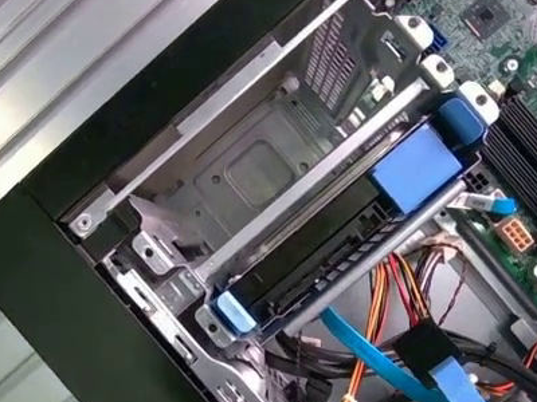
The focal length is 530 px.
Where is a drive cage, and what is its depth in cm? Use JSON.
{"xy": [259, 168], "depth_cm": 34.5}
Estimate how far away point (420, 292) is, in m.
0.281
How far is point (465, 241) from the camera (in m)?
0.334
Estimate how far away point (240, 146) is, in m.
0.344
